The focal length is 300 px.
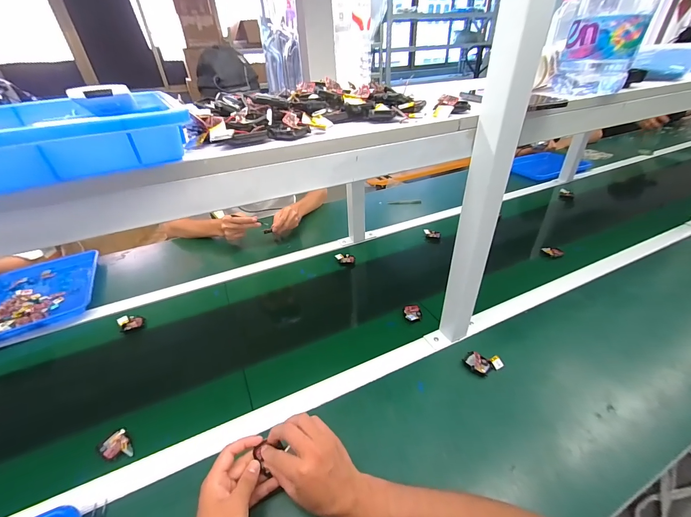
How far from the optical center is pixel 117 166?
258mm

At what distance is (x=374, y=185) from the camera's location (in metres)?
2.66

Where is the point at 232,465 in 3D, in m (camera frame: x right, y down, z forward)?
(-0.147, 0.270, 0.392)

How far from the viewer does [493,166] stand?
404mm

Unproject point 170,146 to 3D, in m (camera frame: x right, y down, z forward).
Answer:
(-0.159, -0.102, 0.273)

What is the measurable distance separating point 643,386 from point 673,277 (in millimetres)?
385

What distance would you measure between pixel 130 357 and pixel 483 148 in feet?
2.65

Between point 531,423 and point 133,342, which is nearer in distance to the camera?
point 531,423

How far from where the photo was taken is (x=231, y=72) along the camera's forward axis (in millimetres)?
809

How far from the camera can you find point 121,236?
2.03 m

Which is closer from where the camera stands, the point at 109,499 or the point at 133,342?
the point at 109,499

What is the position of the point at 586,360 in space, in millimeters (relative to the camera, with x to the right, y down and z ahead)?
(449, 190, 560)

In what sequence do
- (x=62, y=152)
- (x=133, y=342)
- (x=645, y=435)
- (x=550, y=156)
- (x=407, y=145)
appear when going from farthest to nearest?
(x=550, y=156) > (x=133, y=342) > (x=645, y=435) > (x=407, y=145) > (x=62, y=152)

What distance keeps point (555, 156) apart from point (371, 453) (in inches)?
57.27

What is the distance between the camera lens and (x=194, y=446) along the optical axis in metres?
0.48

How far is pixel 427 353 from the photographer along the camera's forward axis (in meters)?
0.57

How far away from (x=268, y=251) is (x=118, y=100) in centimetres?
62.6

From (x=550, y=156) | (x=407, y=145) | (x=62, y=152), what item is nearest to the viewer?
(x=62, y=152)

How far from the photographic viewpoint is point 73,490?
1.433 ft

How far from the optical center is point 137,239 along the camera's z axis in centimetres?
210.7

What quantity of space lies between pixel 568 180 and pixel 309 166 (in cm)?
118.7

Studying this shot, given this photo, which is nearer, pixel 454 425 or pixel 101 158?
pixel 101 158

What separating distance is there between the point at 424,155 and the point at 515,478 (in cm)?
45.7
